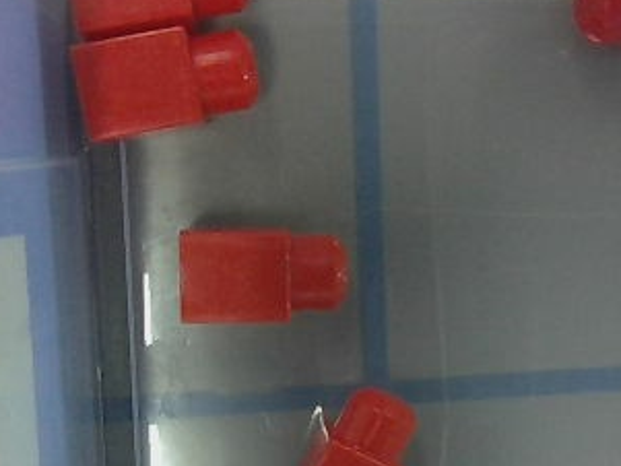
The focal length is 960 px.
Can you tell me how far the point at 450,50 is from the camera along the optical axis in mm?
355

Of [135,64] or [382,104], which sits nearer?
[135,64]

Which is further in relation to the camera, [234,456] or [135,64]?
[234,456]

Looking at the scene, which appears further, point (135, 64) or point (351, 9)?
point (351, 9)

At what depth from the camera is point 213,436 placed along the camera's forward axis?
36.1 cm

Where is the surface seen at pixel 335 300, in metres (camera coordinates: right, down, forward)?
(0.009, 0.023, 0.331)

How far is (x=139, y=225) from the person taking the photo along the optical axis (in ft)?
1.159

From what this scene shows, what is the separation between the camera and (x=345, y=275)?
1.087 feet

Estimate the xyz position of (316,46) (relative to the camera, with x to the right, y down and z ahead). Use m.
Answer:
(0.002, -0.066, 0.352)

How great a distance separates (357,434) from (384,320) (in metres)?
0.048

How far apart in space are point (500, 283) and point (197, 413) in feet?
0.411

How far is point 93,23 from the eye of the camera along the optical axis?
0.309 metres

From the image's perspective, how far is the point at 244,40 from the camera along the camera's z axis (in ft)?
1.065

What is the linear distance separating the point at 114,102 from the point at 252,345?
104 mm

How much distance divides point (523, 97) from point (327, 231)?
86mm

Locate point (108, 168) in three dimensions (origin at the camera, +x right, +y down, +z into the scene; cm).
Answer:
(-7.3, -2.3, 35.1)

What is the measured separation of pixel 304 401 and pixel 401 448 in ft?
0.146

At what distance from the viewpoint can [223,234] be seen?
0.320 metres

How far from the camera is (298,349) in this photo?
1.183 ft

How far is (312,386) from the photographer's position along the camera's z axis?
362 millimetres

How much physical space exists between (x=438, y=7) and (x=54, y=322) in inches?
6.89
